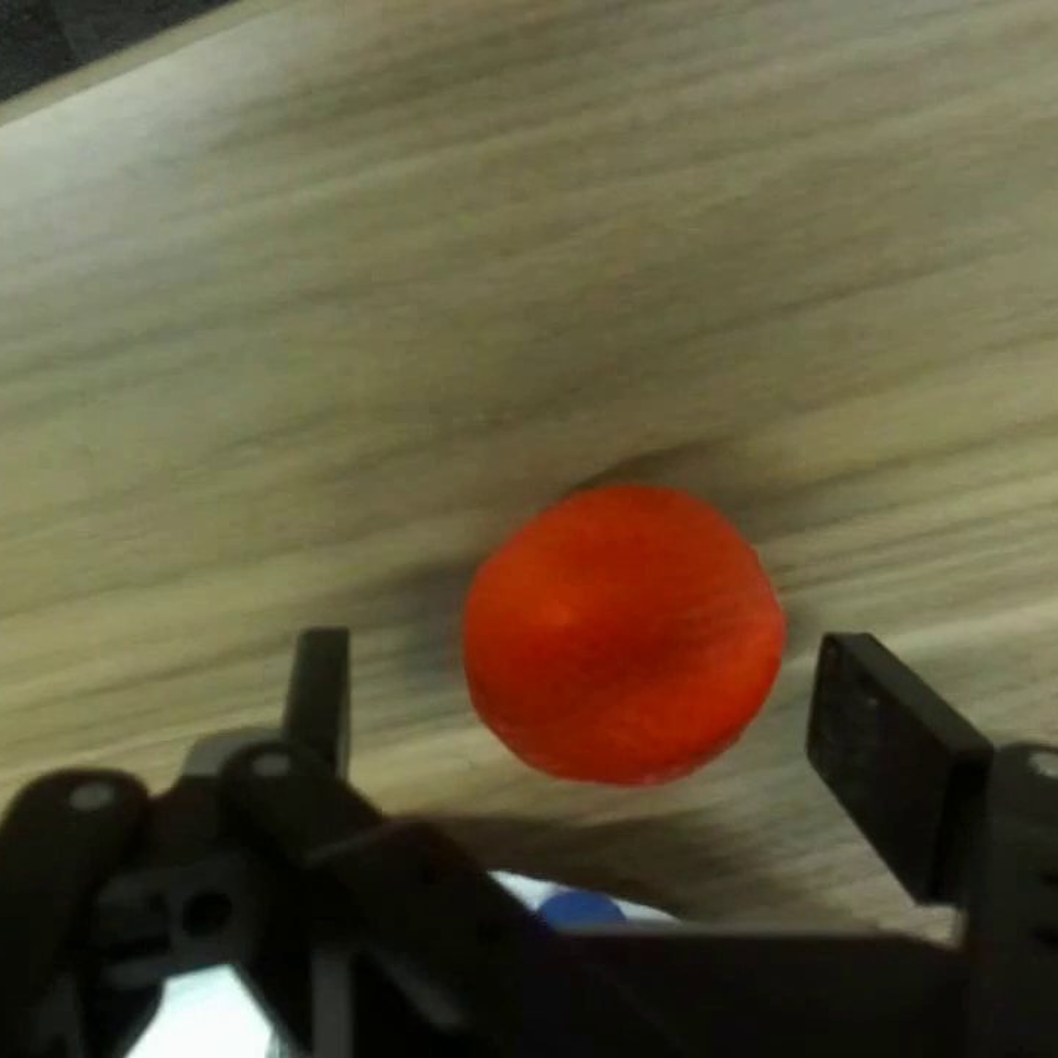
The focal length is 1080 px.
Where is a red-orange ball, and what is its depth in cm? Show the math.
Location: (625, 634)
Endpoints: (503, 743), (741, 535)
Apparent size = sqrt((741 - 503)^2 + (743 - 535)^2) = 316 px
Real size: about 4.3 cm
Depth = focal length * real size / apparent size = 1080 * 4.3 / 316 = 14.7 cm
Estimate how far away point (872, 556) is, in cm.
17.4
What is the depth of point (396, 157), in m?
0.155
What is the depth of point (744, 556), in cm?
14.7
